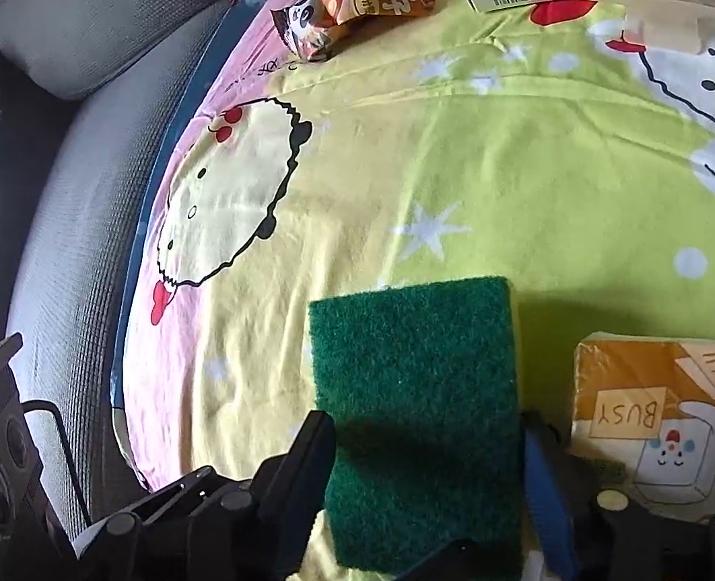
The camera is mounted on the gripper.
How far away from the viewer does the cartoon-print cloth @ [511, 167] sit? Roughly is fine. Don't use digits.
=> six inches
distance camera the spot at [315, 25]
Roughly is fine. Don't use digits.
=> eight inches
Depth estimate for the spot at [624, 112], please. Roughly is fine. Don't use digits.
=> five inches
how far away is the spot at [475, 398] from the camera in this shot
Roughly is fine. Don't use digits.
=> four inches
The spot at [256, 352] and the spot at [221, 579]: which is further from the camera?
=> the spot at [256, 352]
